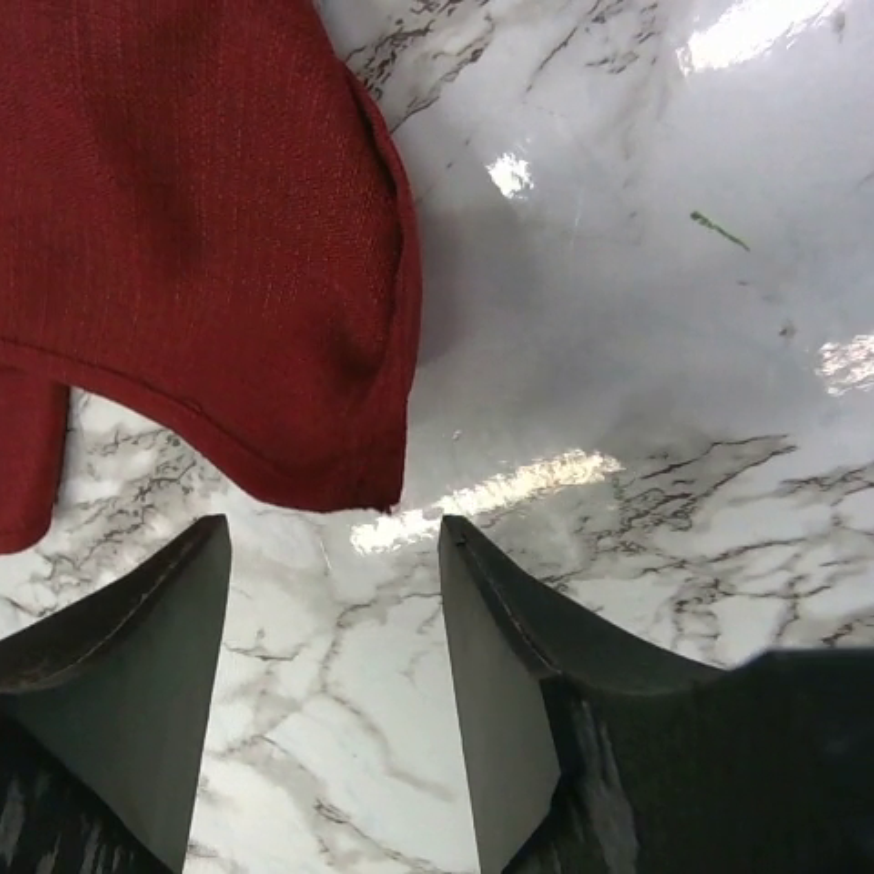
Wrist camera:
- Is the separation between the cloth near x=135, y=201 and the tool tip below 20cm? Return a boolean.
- true
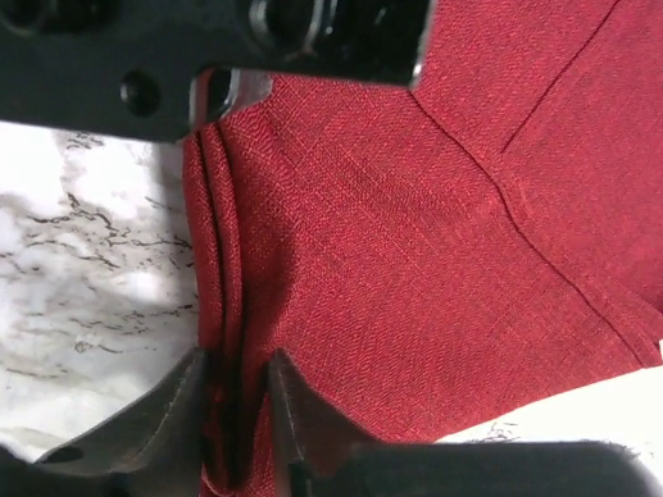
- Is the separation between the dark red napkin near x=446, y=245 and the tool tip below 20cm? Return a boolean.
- true
